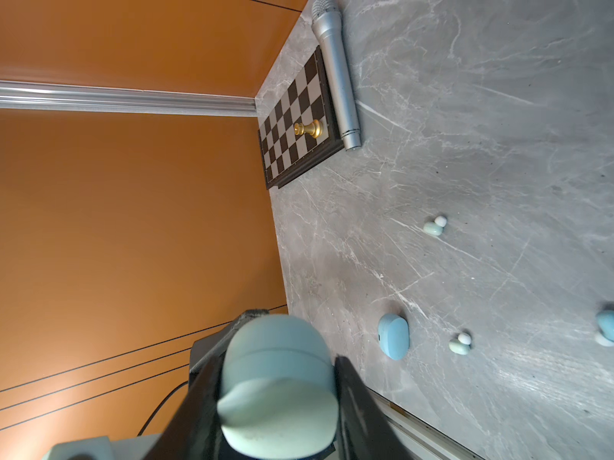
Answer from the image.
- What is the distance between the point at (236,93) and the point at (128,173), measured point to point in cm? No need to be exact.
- 39 cm
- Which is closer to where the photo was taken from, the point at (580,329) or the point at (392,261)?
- the point at (580,329)
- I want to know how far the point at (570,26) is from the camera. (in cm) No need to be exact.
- 22 cm
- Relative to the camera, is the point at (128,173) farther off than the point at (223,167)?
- no
